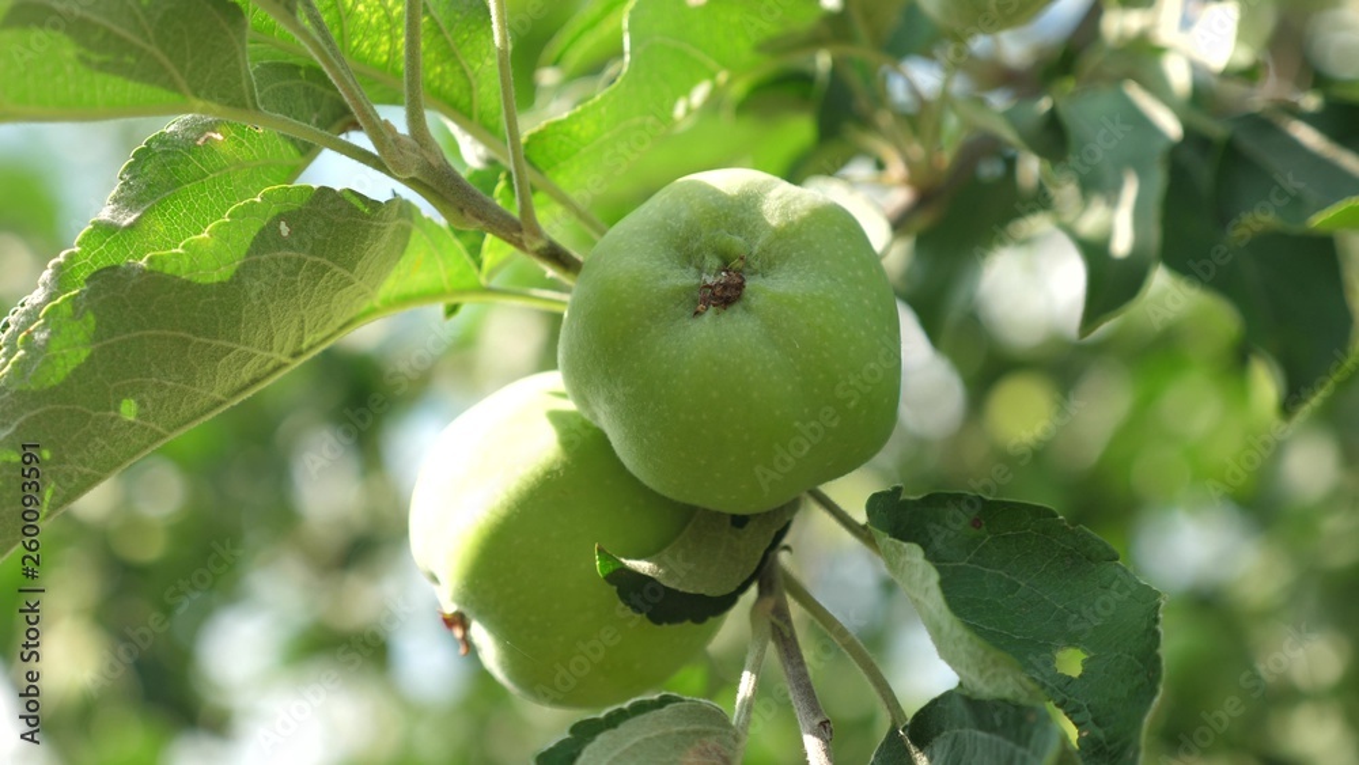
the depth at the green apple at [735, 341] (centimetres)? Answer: 33.6
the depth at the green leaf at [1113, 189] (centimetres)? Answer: 44.6
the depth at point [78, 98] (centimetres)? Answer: 31.6
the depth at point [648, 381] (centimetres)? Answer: 33.6
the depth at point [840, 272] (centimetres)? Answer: 34.4
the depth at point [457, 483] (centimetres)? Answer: 38.5
